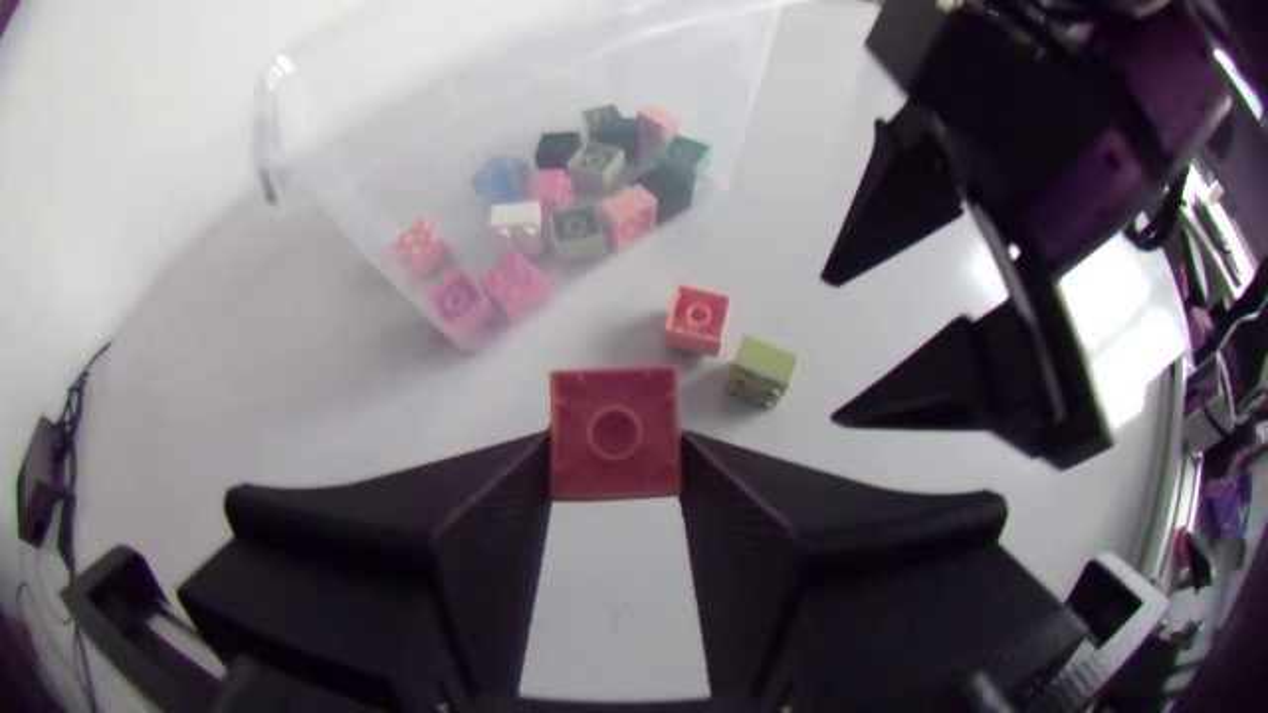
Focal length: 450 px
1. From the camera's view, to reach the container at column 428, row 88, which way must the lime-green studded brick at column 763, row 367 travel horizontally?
left
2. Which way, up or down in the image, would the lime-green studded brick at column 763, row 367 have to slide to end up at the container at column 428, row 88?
up
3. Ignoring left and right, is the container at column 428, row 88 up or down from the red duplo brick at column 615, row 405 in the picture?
up
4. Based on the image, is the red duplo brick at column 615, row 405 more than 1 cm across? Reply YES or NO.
YES
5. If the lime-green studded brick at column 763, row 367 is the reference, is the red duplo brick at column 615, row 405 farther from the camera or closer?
closer
